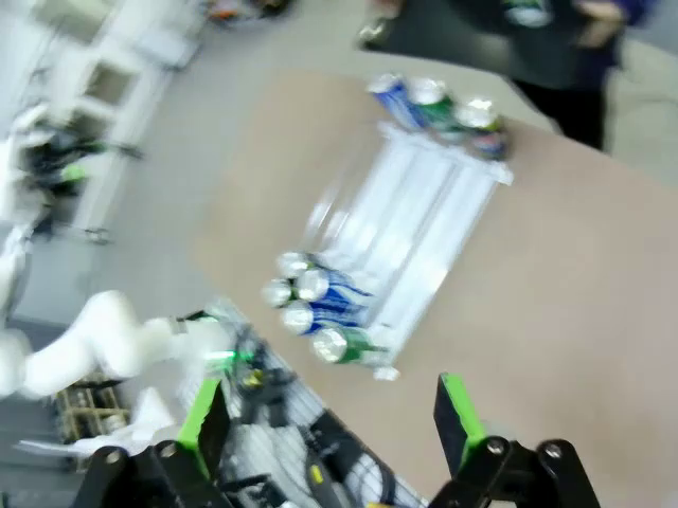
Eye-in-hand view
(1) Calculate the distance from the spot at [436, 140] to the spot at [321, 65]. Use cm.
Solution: 189.1 centimeters.
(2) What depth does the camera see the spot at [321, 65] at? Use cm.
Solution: 218.7 centimeters.
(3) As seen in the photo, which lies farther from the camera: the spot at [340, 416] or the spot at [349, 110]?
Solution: The spot at [349, 110].
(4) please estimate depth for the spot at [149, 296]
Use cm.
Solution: 294.6 centimeters.
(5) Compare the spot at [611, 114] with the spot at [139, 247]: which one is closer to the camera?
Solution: The spot at [611, 114].
